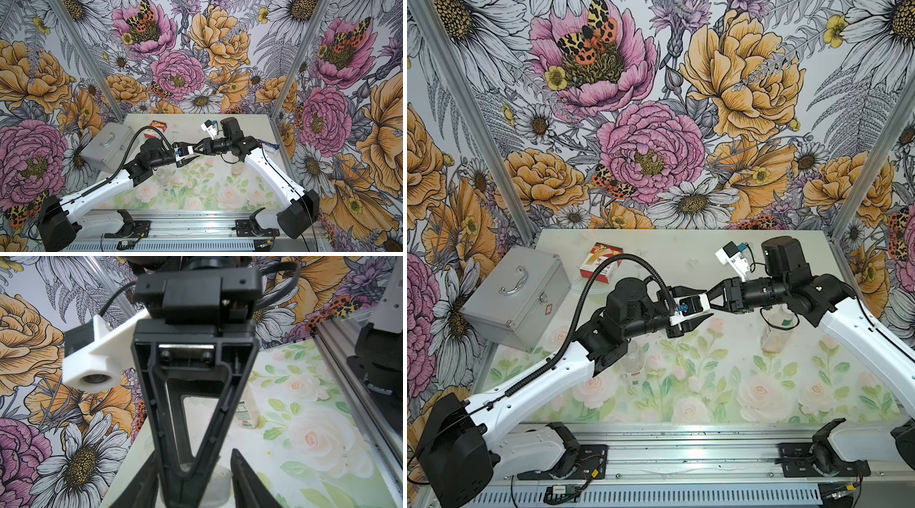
Question: What lateral offset separates the green-labelled bottle near 247,410 from the gripper's fingertips?
(A) right: 122 mm
(B) left: 122 mm
Answer: A

Question: So how far away from us is the green-labelled bottle near 247,410 in this picture?
(A) 1213 mm
(B) 645 mm
(C) 343 mm
Answer: C

